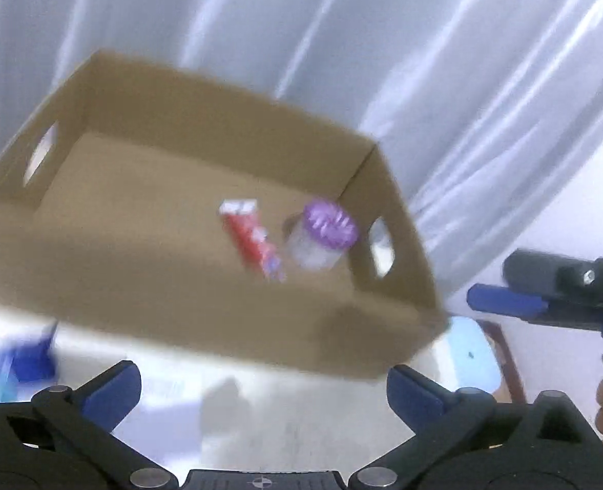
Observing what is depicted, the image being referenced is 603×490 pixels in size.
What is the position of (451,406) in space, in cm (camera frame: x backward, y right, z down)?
(-8.8, 3.9, 4.0)

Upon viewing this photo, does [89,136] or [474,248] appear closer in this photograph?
[89,136]

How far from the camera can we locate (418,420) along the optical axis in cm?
10.2

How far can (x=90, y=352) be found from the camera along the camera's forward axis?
0.828 feet

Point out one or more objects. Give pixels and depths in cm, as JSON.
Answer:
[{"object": "grey curtain", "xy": [314, 16], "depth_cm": 45.5}, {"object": "cardboard box", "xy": [161, 267], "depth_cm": 23.5}, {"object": "white table", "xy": [263, 426], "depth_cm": 28.4}]

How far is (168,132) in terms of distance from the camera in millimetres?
441

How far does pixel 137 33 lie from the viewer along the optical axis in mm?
451

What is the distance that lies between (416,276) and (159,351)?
23.8cm

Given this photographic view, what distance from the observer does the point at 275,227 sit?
45.8cm

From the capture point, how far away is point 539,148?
0.701 metres

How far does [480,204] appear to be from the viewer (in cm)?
81.4

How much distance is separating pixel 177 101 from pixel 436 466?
0.448 m

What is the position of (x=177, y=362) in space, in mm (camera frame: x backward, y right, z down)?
(-283, -97, 91)

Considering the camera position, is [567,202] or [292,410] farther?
[567,202]

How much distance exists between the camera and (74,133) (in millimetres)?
374

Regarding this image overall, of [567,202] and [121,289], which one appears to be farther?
[567,202]

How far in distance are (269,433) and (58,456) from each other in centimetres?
25.3

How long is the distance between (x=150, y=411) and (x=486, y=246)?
92.8cm
